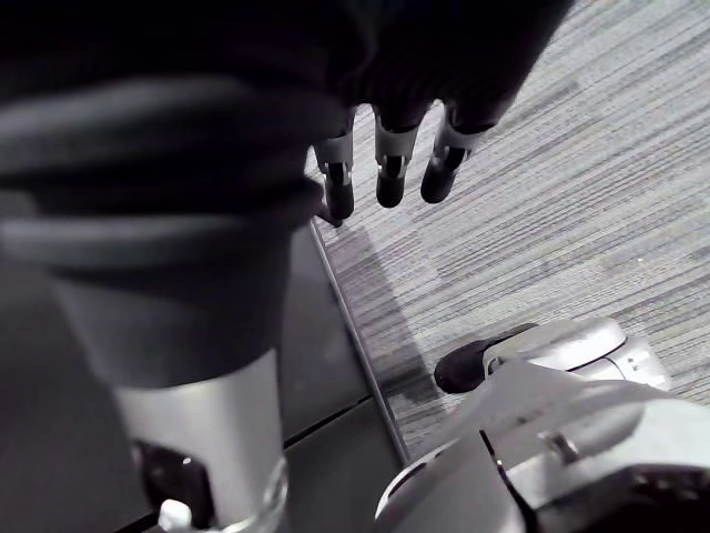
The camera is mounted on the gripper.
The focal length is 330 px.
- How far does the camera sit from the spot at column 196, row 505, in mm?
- In this image, the depth of the spot at column 196, row 505 is roughly 67 mm.
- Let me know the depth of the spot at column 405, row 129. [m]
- Looking through the camera, the spot at column 405, row 129 is about 0.103 m away.
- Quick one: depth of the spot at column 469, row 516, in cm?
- The z-distance from the camera to the spot at column 469, row 516 is 11.2 cm.
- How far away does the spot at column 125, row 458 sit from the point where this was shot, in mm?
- The camera is separated from the spot at column 125, row 458 by 150 mm.
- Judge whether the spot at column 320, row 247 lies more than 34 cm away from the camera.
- yes
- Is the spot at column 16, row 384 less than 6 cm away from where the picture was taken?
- no
